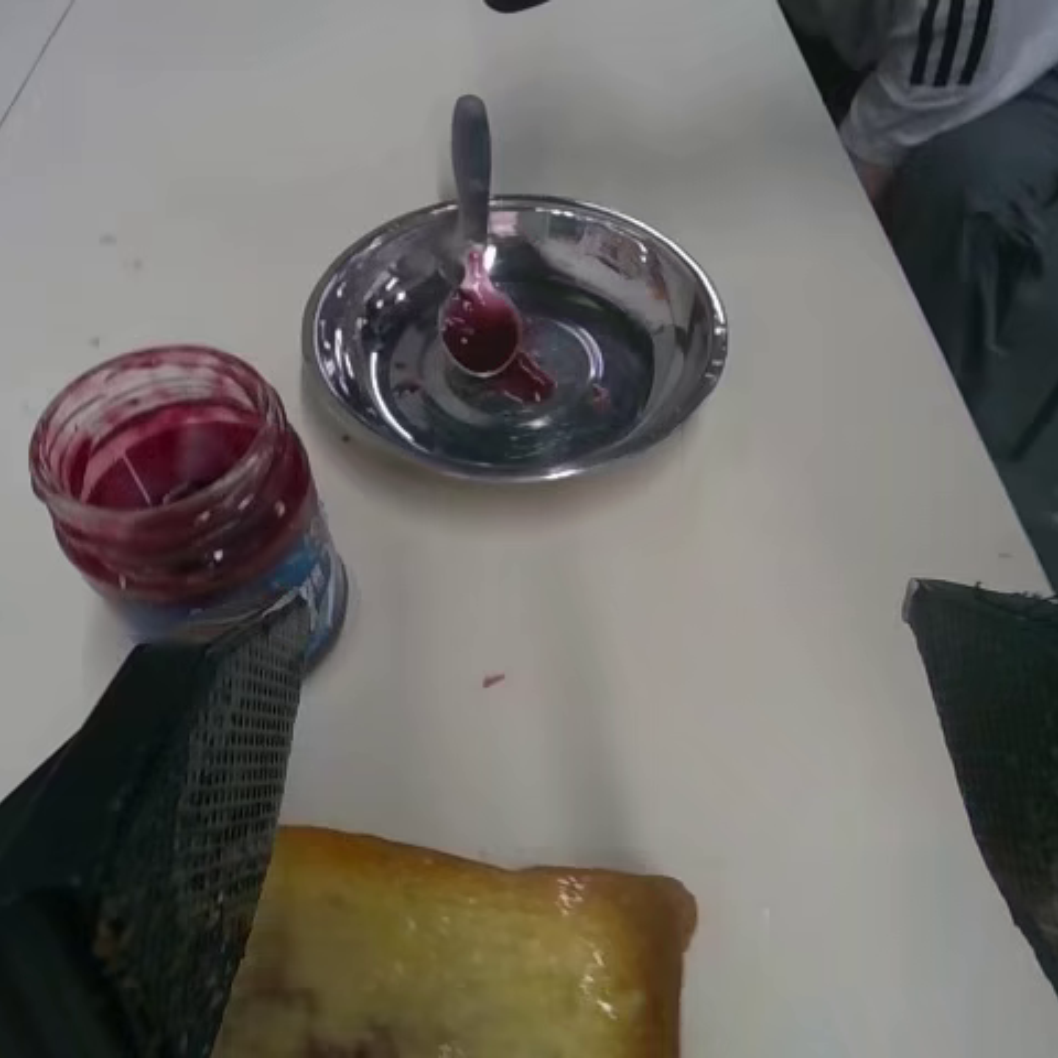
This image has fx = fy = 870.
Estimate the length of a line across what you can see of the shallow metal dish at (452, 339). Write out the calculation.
Physical span ≈ 14.1 cm
Edges: (303, 339), (726, 339)
Span in the image = 726 - 303 = 423 px
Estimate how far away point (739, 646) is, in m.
0.248
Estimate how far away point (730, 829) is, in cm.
21.6
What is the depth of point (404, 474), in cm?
28.5
